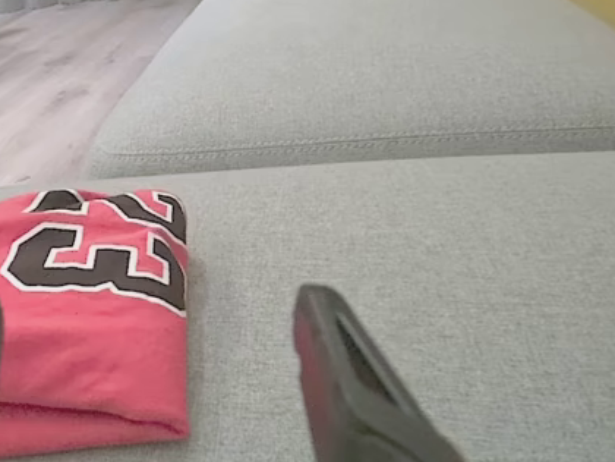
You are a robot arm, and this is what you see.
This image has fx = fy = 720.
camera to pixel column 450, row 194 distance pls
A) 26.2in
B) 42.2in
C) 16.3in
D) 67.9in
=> C)
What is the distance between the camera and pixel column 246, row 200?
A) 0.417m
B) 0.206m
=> A)
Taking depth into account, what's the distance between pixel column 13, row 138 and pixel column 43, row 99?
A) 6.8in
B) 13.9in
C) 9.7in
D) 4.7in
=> B)
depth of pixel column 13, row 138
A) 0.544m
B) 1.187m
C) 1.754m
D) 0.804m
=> C)
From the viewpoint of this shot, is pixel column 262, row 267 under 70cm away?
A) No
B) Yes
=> B)
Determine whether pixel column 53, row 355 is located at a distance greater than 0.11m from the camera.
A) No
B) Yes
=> B)
